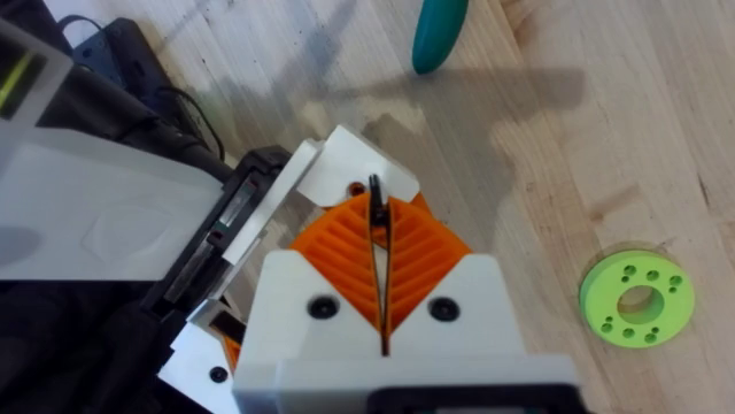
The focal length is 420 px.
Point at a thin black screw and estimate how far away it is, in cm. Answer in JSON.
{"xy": [376, 199], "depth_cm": 18.7}
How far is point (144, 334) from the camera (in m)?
1.36
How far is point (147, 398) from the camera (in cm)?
143.2
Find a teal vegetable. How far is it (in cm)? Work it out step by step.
Pixel: (439, 36)
Endpoints: (416, 30), (456, 40)
Size in pixels = √((456 − 416)² + (40 − 30)²) = 41 px
Physical size ≈ 3.3 cm
Depth = focal length × physical size ÷ size in pixels = 420 × 3.3 ÷ 41 = 33.8 cm
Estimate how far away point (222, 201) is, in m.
0.20
